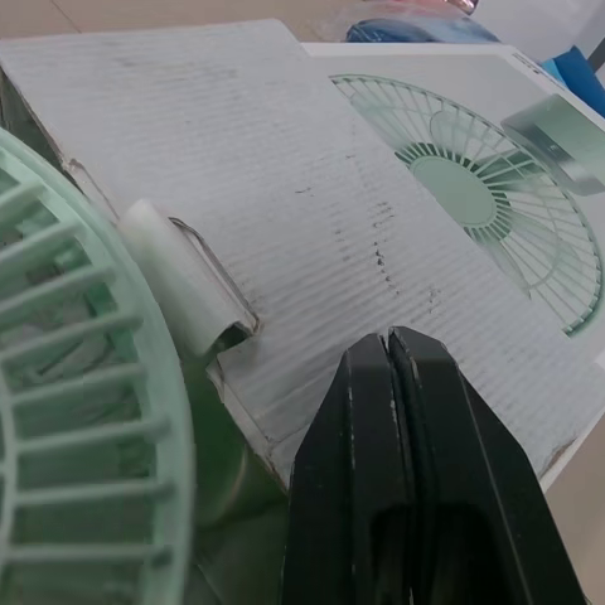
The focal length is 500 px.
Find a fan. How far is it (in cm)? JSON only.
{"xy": [501, 194], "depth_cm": 16.9}
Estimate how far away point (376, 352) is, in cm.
9.2
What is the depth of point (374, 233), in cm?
12.8
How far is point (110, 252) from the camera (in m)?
0.09
